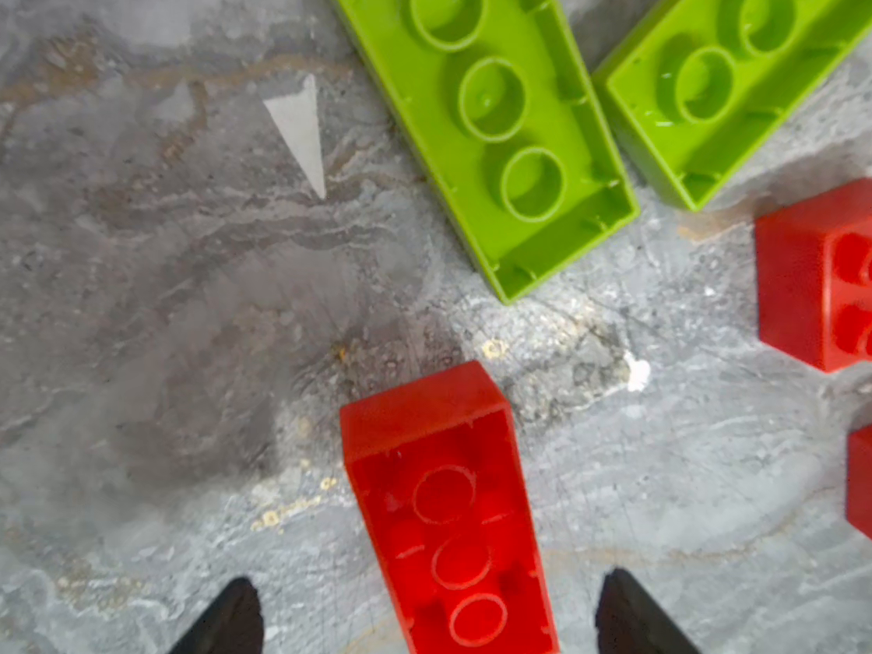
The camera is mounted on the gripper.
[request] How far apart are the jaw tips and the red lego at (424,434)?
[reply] 0.027 m from the fingertips.
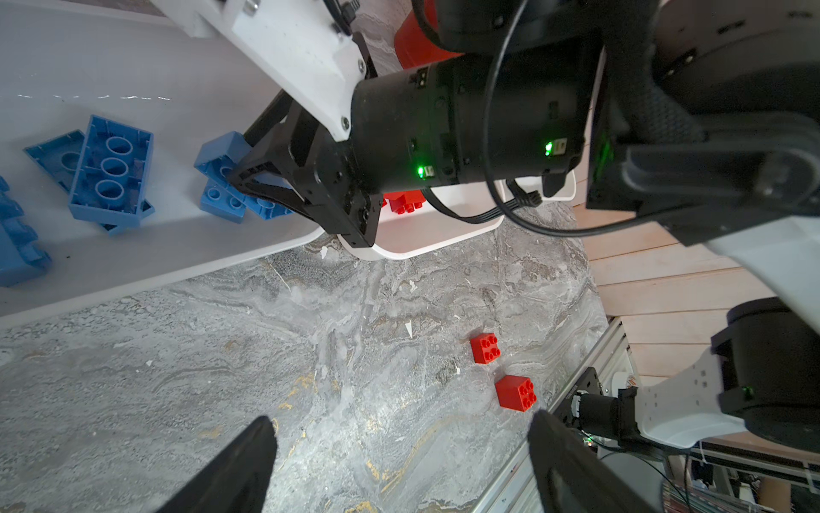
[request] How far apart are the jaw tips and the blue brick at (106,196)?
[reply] 0.235 m from the fingertips.
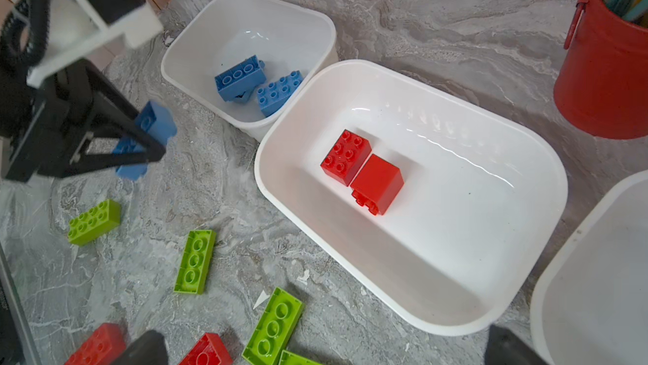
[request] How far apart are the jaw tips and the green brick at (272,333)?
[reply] 0.240 m from the fingertips.
